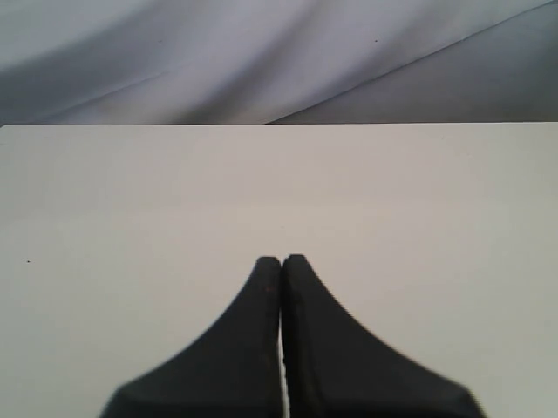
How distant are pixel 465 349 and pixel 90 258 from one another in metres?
0.336

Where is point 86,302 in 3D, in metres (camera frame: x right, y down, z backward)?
(-0.161, 0.095, -0.365)

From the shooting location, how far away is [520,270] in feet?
1.270

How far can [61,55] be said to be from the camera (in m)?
0.863

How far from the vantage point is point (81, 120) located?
0.934 m

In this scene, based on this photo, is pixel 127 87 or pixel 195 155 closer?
pixel 195 155

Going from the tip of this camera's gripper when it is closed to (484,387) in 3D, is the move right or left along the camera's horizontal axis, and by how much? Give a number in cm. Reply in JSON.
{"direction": "right", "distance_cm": 13.7}

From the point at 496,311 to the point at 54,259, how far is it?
0.396 meters

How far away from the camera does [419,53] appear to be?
0.881m

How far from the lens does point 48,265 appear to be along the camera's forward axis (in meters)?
0.407

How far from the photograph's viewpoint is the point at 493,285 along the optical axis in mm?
372

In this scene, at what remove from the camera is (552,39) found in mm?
876

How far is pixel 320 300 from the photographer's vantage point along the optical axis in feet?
0.297

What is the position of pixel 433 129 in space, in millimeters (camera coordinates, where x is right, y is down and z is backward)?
(237, -92, -656)

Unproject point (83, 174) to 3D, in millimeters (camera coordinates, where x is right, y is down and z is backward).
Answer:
(-251, -20, -558)

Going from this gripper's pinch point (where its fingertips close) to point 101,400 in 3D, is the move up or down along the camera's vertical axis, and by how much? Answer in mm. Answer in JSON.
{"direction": "down", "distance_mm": 109}

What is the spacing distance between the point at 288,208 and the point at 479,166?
0.263m

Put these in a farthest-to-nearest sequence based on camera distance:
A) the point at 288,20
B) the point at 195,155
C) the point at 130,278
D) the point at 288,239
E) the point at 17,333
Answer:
the point at 288,20 → the point at 195,155 → the point at 288,239 → the point at 130,278 → the point at 17,333

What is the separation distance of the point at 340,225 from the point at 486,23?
0.648 m

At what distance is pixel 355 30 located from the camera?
0.852 metres

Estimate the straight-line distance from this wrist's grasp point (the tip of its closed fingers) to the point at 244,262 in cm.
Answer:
28.9

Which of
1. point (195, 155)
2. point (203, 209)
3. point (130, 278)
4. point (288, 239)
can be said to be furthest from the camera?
point (195, 155)

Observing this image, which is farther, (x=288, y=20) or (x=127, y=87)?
(x=127, y=87)

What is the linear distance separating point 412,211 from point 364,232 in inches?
2.77

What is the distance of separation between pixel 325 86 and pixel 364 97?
88 mm

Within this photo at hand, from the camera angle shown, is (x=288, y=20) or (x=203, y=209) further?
(x=288, y=20)

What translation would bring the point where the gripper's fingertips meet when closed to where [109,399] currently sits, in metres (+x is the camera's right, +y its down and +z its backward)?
(-0.114, 0.108, -0.170)
